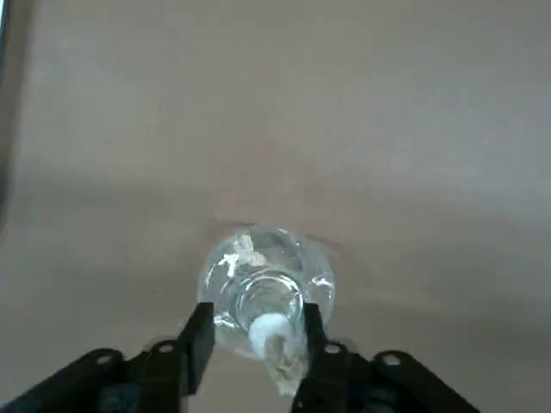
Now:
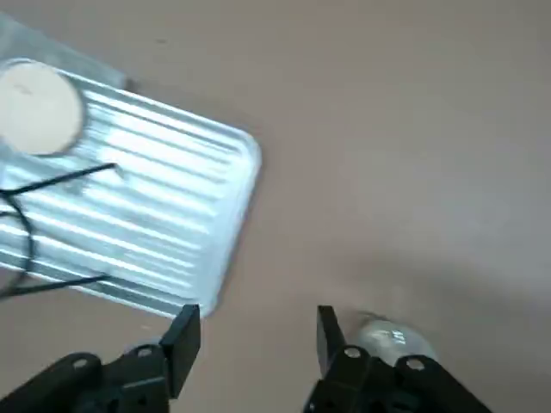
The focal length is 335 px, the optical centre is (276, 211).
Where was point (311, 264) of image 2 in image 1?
[133, 152]
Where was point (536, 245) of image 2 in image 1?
[483, 91]
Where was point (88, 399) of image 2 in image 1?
on the gripper
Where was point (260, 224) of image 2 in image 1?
[39, 94]
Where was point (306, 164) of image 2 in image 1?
out of view
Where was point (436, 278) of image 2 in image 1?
[336, 156]
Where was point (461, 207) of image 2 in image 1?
[360, 39]
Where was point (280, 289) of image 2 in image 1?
[90, 197]
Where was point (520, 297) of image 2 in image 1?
[468, 174]
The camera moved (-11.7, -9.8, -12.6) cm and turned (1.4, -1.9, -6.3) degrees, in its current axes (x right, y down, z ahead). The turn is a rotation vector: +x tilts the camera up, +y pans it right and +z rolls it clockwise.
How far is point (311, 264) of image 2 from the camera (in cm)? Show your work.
In image 1: (133, 152)
Lens distortion: small
Corrected for the turn = (133, 152) rotated by (-1.4, 1.9, 6.3) degrees = (153, 147)
Parallax in x = 153 − 311 = -158 px
Pixels from centre = 153 − 276 = -123 px
Depth = (focal length × move right − pixels from centre × move ahead) / parallax = (335 × (-11.7) − (-123) × (-12.6)) / (-158) = (-3919.5 − 1549.8) / (-158) = -5469.3 / (-158) = 34.6 cm
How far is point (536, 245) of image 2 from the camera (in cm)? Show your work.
In image 1: (483, 91)
Lens distortion: small
Corrected for the turn = (483, 91) rotated by (-1.4, 1.9, 6.3) degrees = (509, 122)
Parallax in y = 122 − 245 = -123 px
Pixels from centre = 122 − 211 = -89 px
Depth = (focal length × move down − pixels from centre × move ahead) / parallax = (335 × (-9.8) − (-89) × (-12.6)) / (-123) = (-3283 − 1121.4) / (-123) = -4404.4 / (-123) = 35.8 cm
